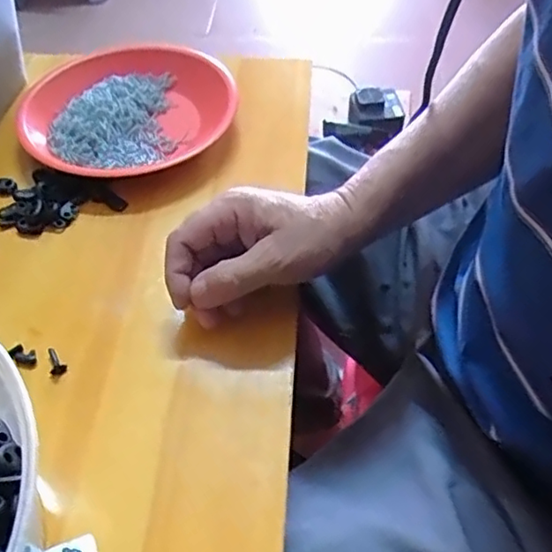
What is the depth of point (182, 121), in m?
0.538
